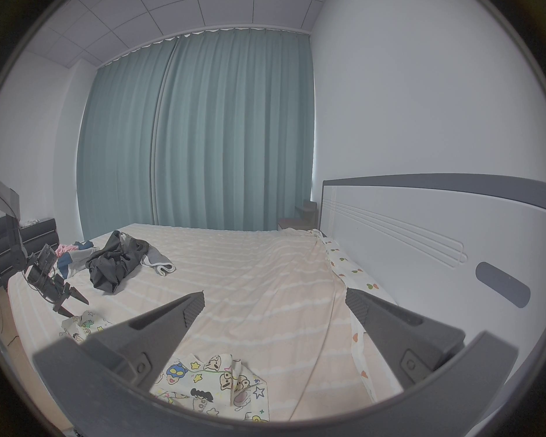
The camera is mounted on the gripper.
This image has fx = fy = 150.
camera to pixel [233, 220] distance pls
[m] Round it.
Roughly 1.60 m from the viewpoint.
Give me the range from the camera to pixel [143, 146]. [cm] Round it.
Its depth is about 125 cm.
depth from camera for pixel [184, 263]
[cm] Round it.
Approximately 70 cm.
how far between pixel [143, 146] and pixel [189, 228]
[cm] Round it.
I'd say 112 cm.
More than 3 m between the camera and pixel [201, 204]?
No
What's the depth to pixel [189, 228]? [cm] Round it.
About 128 cm.
